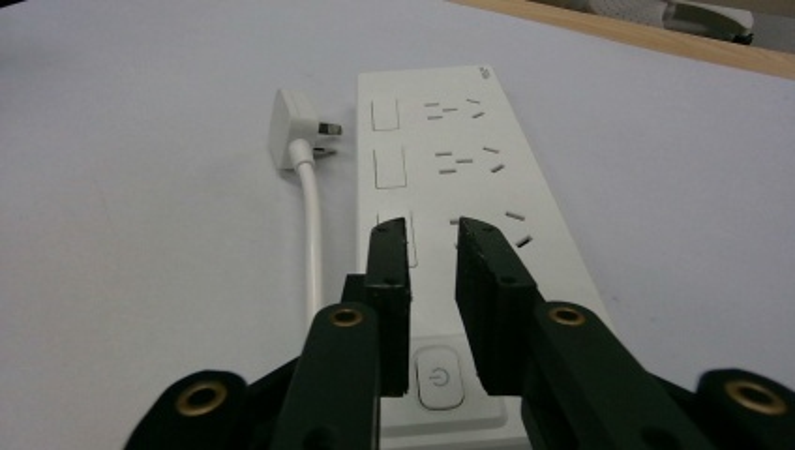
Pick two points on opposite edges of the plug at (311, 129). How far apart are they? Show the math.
Physical span ≈ 3.8 cm
Opposite edges: (270, 129), (340, 129)
Apparent span = 340 − 270 = 70 px
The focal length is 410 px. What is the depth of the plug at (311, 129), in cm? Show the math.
Distance = focal length × physical span / apparent span = 410 × 3.8 / 70 = 22.3 cm
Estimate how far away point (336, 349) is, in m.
0.062
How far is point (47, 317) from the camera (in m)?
0.169
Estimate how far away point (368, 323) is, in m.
0.068
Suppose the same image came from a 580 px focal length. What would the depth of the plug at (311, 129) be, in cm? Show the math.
Distance = focal length × physical span / apparent span = 580 × 3.8 / 70 = 31.5 cm
